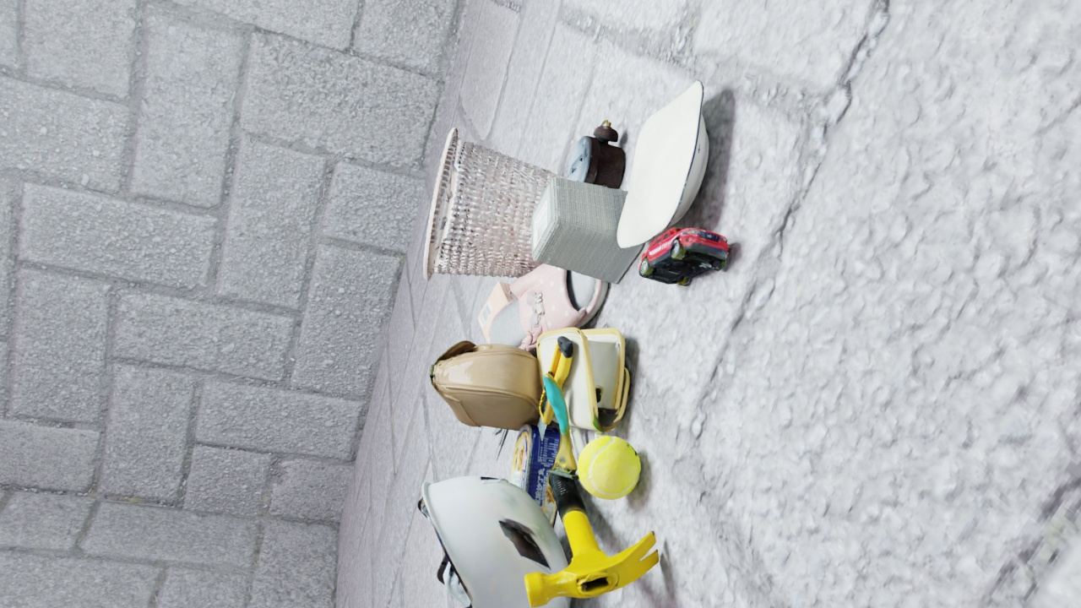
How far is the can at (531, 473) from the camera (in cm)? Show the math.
Edges: (556, 424), (550, 522)
Actual span ≈ 13.2 cm
Apparent span = √((556 − 550)² + (522 − 424)²) = 98 px
Focal length ≈ 770 px
Distance from the camera = focal length × actual span / apparent span = 770 × 13.2 / 98 = 103.7 cm
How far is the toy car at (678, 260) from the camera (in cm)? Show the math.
Edges: (642, 253), (727, 262)
Actual span ≈ 8.3 cm
Apparent span = √((727 − 642)² + (262 − 253)²) = 85 px
Distance from the camera = focal length × actual span / apparent span = 770 × 8.3 / 85 = 75.2 cm
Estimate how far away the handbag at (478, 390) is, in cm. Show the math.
Edges: (430, 383), (541, 383)
Actual span ≈ 15.1 cm
Apparent span = 541 − 430 = 111 px
Distance from the camera = focal length × actual span / apparent span = 770 × 15.1 / 111 = 104.7 cm
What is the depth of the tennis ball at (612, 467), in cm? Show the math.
Edges: (576, 468), (641, 468)
Actual span ≈ 6.7 cm
Apparent span = 641 − 576 = 65 px
Distance from the camera = focal length × actual span / apparent span = 770 × 6.7 / 65 = 79.4 cm
